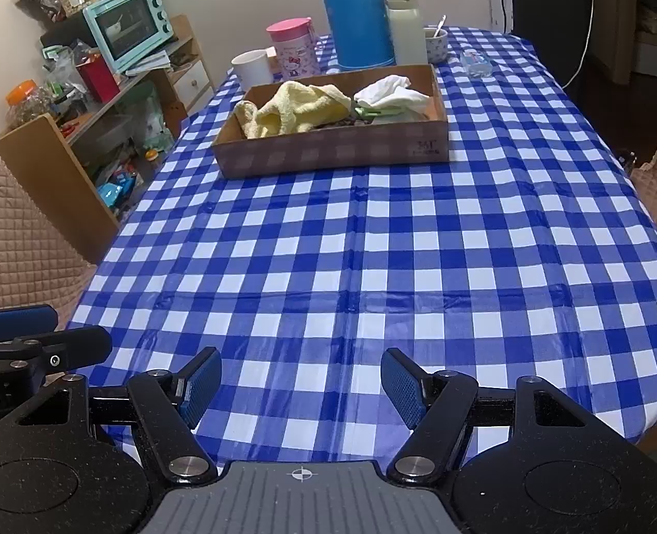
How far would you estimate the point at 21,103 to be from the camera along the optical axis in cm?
84.4

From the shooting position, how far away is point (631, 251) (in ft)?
1.15

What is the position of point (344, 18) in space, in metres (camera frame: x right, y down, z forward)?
(0.041, -0.495, 0.657)

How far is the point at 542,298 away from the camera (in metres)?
0.34

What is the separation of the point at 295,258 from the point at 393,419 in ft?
0.71

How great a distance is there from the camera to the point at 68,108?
3.169 ft

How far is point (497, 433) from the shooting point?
247mm

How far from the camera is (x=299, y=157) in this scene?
53.0cm

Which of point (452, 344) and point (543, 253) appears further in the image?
point (543, 253)

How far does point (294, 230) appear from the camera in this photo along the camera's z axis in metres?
0.47

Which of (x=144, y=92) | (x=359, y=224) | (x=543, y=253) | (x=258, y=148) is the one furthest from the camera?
(x=144, y=92)

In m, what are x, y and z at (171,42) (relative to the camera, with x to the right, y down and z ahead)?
(-0.647, -0.950, 1.330)

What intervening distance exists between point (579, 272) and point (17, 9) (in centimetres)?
175.4

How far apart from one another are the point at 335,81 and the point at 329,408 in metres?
0.56

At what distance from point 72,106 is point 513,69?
4.152 feet

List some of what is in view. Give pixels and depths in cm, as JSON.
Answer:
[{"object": "checked table", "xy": [405, 256], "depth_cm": 41.2}]

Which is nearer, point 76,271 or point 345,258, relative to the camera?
point 345,258

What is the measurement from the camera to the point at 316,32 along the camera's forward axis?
4.407 ft
